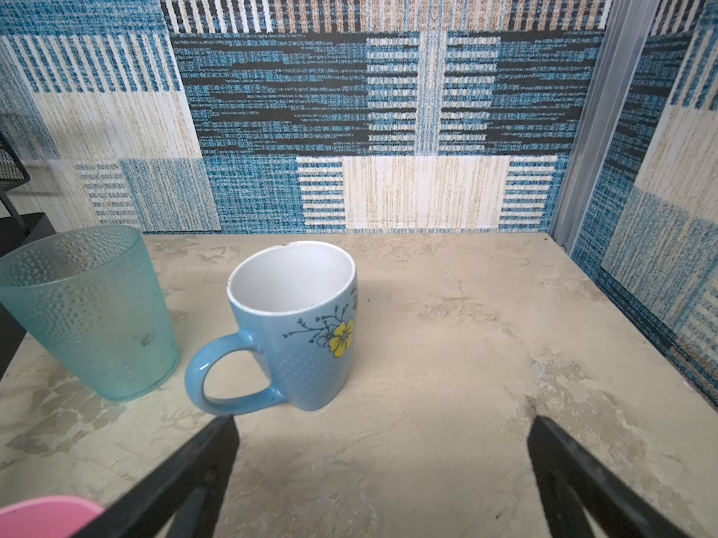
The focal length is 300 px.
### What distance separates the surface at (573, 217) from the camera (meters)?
0.437

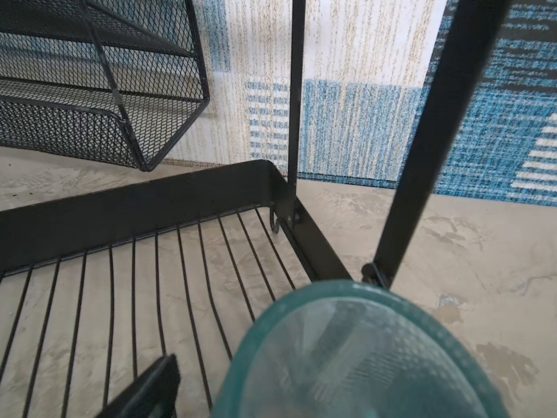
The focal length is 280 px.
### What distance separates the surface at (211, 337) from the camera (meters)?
0.192

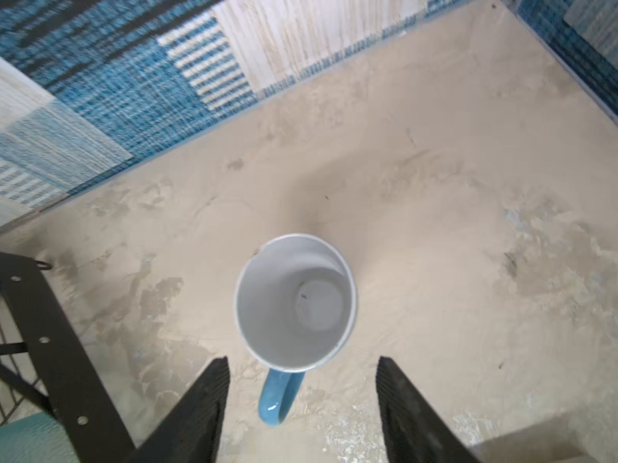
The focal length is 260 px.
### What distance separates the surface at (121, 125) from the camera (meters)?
0.354

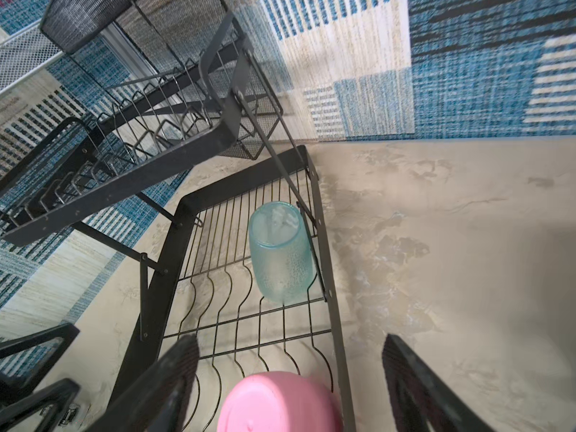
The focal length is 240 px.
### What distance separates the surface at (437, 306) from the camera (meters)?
0.269

